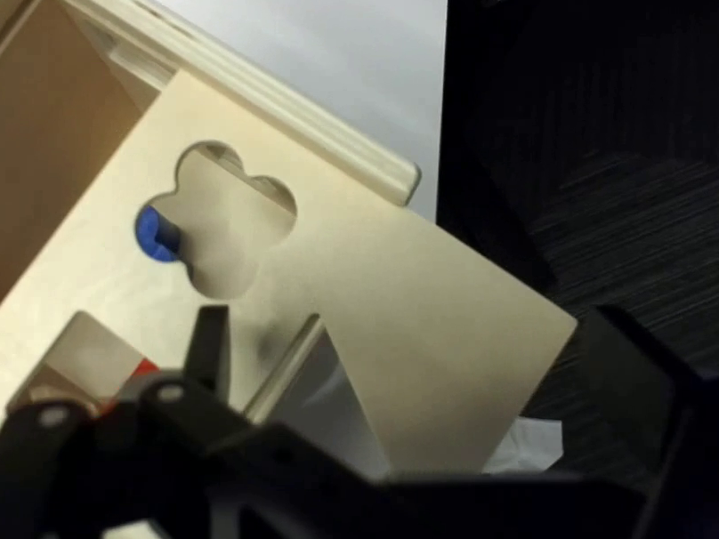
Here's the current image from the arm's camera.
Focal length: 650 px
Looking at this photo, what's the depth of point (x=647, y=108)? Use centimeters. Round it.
114 centimeters
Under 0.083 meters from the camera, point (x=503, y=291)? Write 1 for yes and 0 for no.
0
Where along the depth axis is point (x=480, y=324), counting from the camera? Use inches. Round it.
7 inches
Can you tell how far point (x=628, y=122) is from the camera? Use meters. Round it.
1.14 meters
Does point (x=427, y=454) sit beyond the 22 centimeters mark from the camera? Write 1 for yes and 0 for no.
0
